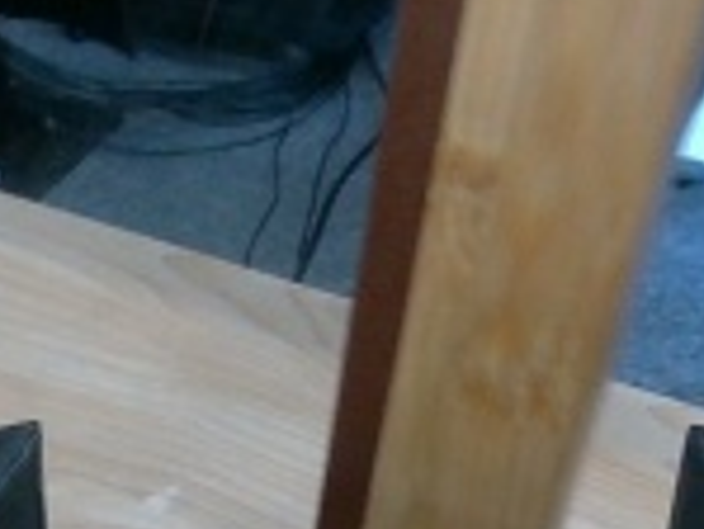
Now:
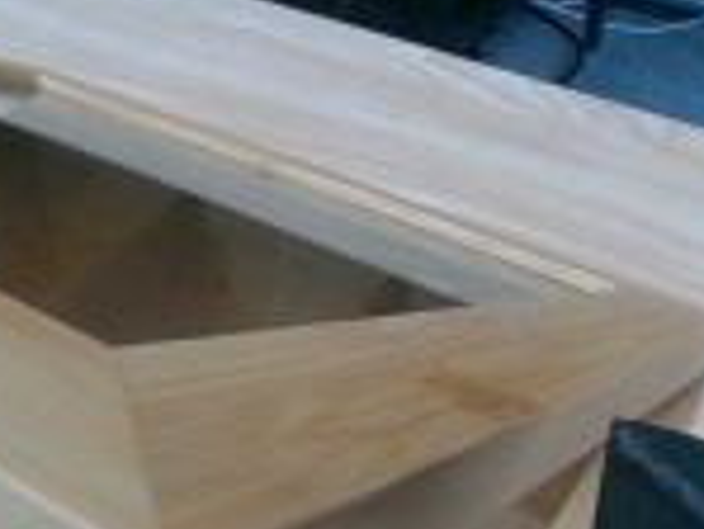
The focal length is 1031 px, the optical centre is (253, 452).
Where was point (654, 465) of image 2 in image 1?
on the gripper
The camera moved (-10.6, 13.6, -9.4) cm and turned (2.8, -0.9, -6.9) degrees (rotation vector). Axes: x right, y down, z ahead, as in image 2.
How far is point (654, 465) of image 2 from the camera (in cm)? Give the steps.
Match in image 1: it moves with the camera, so can't triangulate
Depth by eye ≈ 8.9 cm
